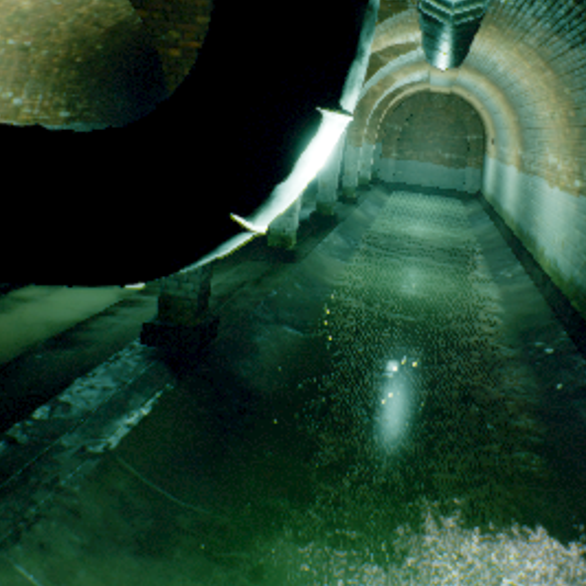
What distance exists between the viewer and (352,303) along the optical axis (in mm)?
11549

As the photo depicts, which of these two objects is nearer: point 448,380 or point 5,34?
point 448,380

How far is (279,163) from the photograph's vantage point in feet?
8.09

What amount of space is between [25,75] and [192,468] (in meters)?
8.91

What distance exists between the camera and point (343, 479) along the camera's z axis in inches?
253

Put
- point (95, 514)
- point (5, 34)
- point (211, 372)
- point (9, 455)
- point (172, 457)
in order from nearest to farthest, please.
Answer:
1. point (95, 514)
2. point (9, 455)
3. point (172, 457)
4. point (211, 372)
5. point (5, 34)

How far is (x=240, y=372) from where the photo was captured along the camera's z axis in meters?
7.74

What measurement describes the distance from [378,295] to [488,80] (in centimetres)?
779

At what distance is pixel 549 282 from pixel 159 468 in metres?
8.47

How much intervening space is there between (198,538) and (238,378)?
100 inches

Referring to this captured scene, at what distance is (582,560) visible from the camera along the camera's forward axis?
17.3 ft

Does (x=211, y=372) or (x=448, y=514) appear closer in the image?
(x=448, y=514)

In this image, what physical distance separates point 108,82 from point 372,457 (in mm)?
11190

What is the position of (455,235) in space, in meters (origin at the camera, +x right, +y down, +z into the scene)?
(4.77, -1.75, 20.23)

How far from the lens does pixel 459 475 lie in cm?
668

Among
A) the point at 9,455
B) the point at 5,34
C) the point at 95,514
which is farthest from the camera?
the point at 5,34

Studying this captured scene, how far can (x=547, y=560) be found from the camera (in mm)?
5288

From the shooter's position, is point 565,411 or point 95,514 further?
point 565,411

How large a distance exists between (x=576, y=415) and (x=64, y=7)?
9909mm

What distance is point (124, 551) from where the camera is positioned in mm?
4821

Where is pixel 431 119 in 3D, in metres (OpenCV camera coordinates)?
(6.30, -7.92, 30.56)

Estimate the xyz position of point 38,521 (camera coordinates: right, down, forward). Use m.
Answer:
(-1.46, 1.27, 4.63)

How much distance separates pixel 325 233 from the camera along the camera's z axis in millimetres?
15850
